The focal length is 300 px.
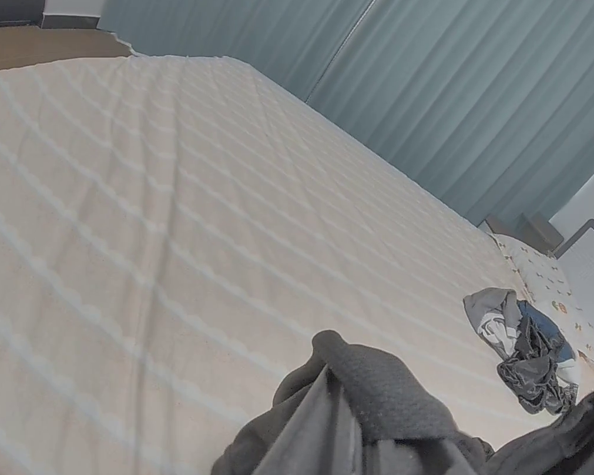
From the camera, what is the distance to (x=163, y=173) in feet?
1.641

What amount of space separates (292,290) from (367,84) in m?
1.406

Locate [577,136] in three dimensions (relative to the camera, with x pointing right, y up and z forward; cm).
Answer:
(162.3, 57.2, 124.0)

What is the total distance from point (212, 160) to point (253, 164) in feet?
0.339

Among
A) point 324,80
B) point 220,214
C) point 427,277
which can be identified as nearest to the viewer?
point 220,214

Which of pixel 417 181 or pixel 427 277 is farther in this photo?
pixel 417 181

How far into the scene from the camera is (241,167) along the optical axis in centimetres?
65.3

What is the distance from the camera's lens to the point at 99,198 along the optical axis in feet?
1.310

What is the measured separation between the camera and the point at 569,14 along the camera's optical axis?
0.928 m

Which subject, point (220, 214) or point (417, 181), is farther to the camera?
point (417, 181)

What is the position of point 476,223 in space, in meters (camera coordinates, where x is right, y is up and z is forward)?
(1.127, 0.070, 1.712)

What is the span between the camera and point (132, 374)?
283mm

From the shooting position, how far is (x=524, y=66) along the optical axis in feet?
3.824

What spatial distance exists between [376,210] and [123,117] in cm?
67.9

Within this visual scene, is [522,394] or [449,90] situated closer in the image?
[522,394]

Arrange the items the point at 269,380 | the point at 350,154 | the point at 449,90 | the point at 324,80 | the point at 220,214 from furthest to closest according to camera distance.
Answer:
the point at 324,80
the point at 449,90
the point at 350,154
the point at 220,214
the point at 269,380

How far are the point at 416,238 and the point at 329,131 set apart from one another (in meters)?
0.603

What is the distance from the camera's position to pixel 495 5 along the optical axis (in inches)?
41.81

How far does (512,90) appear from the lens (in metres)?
1.256

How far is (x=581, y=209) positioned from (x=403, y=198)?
128.5cm

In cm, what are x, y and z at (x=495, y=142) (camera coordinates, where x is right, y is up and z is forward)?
(111.1, 52.9, 142.7)

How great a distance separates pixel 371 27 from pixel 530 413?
1.718m

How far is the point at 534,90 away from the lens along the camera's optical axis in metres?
1.208
